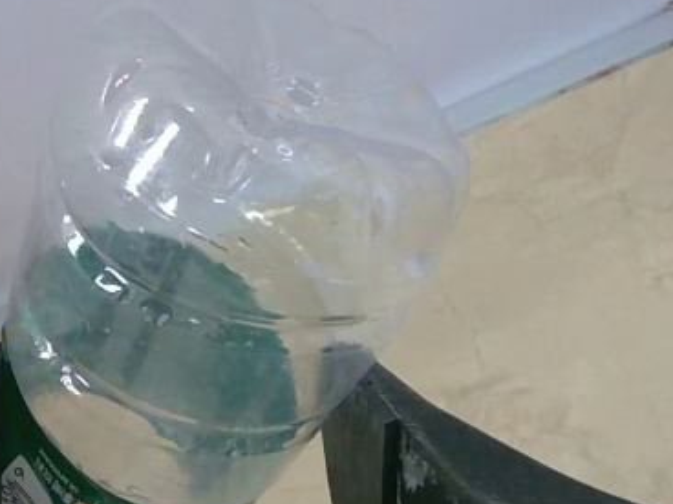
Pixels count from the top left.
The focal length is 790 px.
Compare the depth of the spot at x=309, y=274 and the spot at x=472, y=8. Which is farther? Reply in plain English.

The spot at x=472, y=8, I'd say.

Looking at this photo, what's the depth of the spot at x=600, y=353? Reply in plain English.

Somewhere near 45.7 centimeters.

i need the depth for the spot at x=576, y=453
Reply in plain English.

The camera is 43.9 centimeters from the spot at x=576, y=453.

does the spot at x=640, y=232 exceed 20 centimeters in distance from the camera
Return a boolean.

true

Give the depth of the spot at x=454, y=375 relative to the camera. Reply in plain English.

Roughly 47.4 centimeters from the viewpoint.

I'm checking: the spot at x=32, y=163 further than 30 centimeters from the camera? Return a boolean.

true

